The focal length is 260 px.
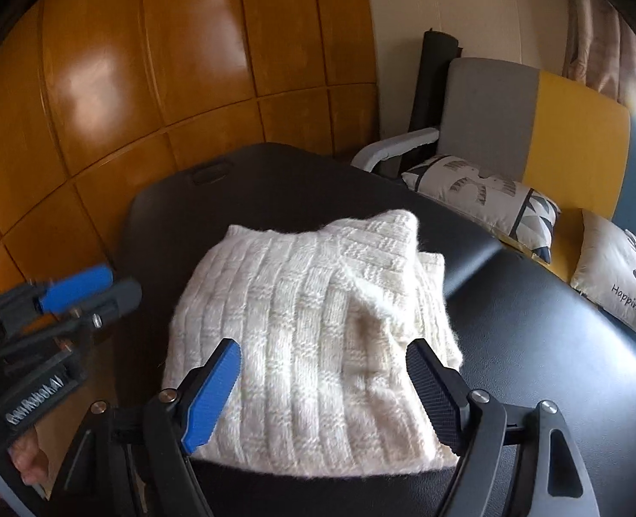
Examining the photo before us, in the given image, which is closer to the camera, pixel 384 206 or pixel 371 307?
pixel 371 307

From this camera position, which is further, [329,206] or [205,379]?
[329,206]

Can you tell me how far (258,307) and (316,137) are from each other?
48.67 inches

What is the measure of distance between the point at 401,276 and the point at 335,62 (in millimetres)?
1334

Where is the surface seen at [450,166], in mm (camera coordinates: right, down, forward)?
(423, -300, 731)

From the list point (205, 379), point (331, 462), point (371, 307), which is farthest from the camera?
point (371, 307)

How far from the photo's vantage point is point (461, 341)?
222mm

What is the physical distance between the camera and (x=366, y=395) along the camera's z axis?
0.145 m

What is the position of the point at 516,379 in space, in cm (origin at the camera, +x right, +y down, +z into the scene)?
(18.8, 11.1, 17.6)

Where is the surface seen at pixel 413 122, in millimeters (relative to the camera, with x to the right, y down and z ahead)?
(434, -633, 1042)

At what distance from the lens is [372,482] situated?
0.452ft

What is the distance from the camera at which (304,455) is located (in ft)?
0.420

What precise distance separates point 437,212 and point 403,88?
120.8 centimetres

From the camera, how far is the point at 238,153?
2.787 ft

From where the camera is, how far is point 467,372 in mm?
195

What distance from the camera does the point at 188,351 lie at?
0.561 feet

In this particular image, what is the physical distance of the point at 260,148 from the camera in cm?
84.7

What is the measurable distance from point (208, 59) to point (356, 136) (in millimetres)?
927

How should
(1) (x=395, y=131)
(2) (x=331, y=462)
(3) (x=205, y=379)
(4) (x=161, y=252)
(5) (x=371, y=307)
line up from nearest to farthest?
1. (3) (x=205, y=379)
2. (2) (x=331, y=462)
3. (5) (x=371, y=307)
4. (4) (x=161, y=252)
5. (1) (x=395, y=131)

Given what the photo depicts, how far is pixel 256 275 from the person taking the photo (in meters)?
0.202

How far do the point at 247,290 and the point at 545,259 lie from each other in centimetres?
70.6

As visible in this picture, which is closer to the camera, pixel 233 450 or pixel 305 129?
pixel 233 450

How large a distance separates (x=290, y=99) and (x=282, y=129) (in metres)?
0.151
